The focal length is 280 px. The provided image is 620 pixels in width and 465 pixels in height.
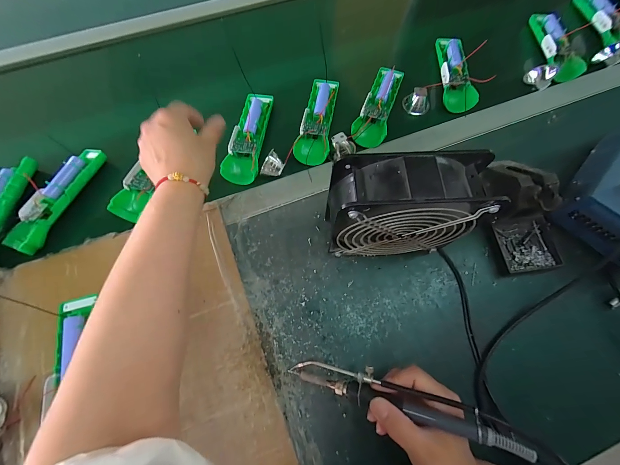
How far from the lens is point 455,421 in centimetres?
22.6

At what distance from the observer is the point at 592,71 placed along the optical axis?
1.360 feet

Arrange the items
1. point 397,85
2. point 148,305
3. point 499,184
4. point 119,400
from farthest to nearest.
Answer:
point 397,85
point 499,184
point 148,305
point 119,400

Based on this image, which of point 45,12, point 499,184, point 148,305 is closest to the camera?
point 148,305

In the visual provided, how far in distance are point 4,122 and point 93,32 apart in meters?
0.390

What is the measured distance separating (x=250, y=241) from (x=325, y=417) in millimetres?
221

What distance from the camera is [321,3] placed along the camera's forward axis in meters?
0.683

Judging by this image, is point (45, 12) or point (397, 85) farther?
point (45, 12)

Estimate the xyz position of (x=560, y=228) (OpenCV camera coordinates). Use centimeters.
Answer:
(31.5, -0.5, 34.7)

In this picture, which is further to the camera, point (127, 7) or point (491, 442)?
point (127, 7)

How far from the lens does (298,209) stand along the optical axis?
380mm

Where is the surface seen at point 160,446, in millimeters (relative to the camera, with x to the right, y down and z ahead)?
(-78, 112, 144)

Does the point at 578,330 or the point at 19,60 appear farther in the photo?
the point at 19,60

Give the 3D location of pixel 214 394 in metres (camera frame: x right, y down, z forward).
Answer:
(-0.102, 0.174, 0.295)

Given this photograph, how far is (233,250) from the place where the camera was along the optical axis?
35.6cm

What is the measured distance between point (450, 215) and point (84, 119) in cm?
101.4

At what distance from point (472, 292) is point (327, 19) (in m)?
0.746

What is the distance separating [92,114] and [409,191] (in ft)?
3.228

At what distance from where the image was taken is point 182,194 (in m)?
0.251

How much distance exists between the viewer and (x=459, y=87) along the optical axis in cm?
42.1

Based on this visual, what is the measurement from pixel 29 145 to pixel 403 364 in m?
0.989

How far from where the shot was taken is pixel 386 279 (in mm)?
350

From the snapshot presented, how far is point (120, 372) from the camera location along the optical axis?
17.2cm
